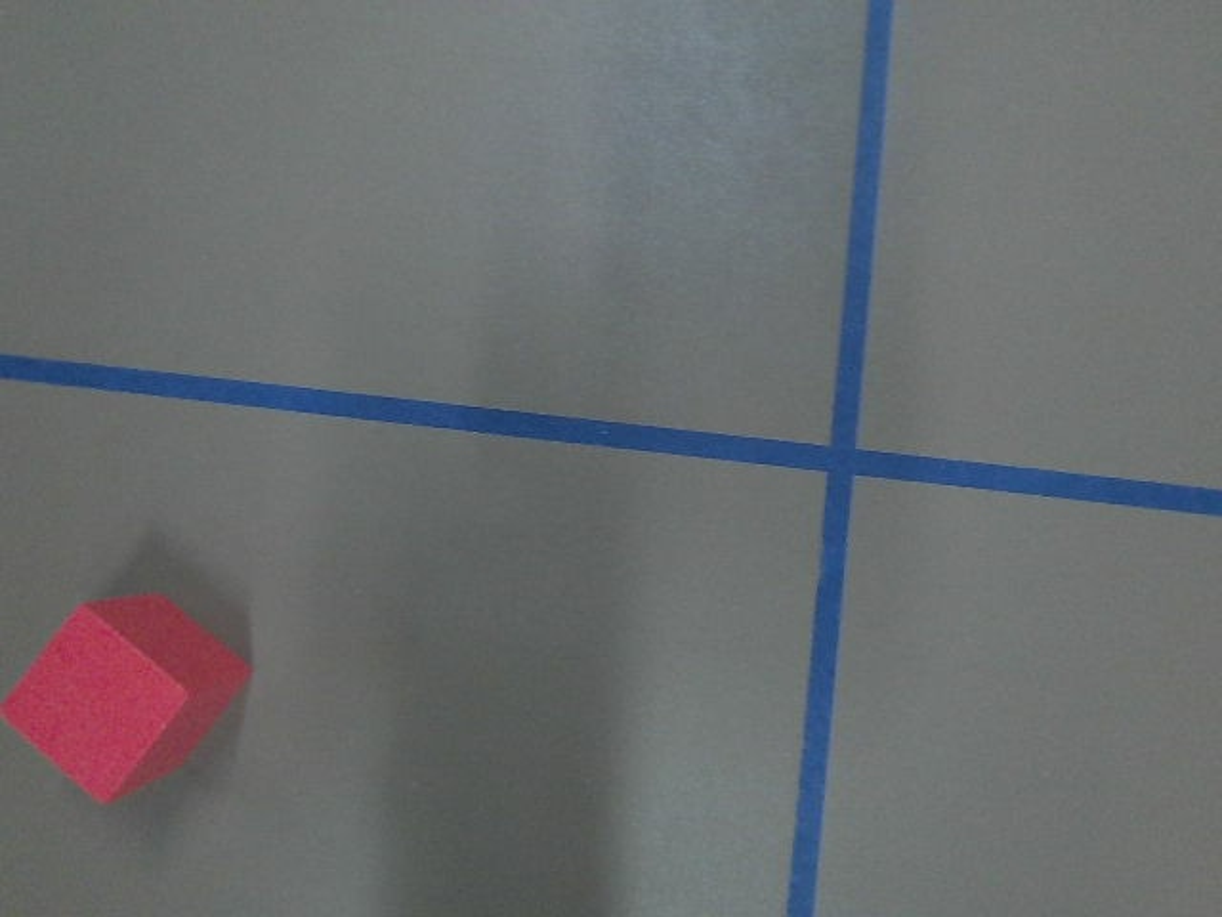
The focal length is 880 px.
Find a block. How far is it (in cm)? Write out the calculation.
Pixel: (134, 682)
Edge pixels: (53, 637), (192, 748)
Size in the image = √((192 − 53)² + (748 − 637)²) = 178 px
Actual size ≈ 6.5 cm
Distance = focal length × actual size / size in the image = 880 × 6.5 / 178 = 32.1 cm
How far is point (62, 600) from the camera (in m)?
0.359
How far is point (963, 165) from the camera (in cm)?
34.3
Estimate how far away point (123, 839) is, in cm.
35.0
